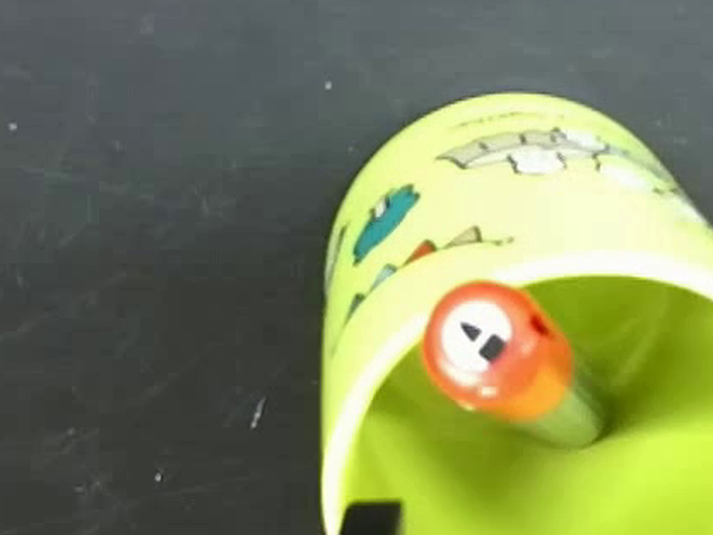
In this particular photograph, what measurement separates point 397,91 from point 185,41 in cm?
4.4

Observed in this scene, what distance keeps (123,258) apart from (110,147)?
0.025m

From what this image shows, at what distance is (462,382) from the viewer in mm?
169

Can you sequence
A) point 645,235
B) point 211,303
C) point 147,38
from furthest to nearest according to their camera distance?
point 211,303
point 147,38
point 645,235

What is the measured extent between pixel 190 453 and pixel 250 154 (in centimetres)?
7.7

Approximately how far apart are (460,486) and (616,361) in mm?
49

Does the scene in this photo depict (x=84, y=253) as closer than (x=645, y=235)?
No

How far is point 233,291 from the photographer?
0.958 feet

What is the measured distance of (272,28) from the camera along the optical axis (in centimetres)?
27.0

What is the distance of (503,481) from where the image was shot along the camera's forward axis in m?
0.274

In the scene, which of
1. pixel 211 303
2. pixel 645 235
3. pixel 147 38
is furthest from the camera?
pixel 211 303

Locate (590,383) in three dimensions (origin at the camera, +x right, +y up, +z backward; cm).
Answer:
(5.2, -2.6, -27.3)

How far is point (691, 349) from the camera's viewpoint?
258 millimetres

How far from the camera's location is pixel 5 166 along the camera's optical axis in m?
0.280

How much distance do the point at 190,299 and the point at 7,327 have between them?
4.1cm

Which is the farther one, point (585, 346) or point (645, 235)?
point (585, 346)

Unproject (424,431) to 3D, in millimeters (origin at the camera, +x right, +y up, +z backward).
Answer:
(15, -37, -280)

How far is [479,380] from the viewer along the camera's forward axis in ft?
0.554

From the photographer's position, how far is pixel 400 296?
0.202 metres

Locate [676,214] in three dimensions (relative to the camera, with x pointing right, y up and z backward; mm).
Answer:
(56, 9, -217)

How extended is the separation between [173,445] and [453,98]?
0.107 meters

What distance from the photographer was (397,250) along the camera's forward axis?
8.55 inches
